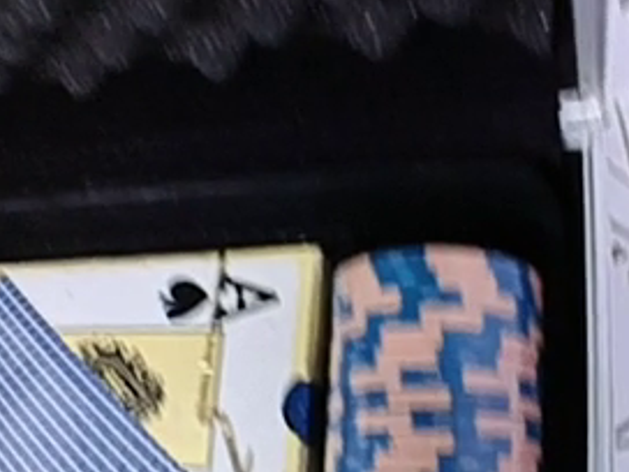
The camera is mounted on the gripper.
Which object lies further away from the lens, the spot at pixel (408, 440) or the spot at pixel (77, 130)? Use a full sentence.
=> Comparing the spot at pixel (408, 440) with the spot at pixel (77, 130), the object at greater depth is the spot at pixel (77, 130).
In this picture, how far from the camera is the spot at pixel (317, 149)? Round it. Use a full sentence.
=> The camera depth at the spot at pixel (317, 149) is 15 cm.
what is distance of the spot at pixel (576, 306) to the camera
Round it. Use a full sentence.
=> From the look of it, the spot at pixel (576, 306) is 13 cm from the camera.
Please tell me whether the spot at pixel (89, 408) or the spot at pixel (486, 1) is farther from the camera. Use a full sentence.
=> Comparing the spot at pixel (89, 408) with the spot at pixel (486, 1), the object at greater depth is the spot at pixel (89, 408).
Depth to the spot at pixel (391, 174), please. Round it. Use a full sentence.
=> The distance from the camera to the spot at pixel (391, 174) is 15 cm.
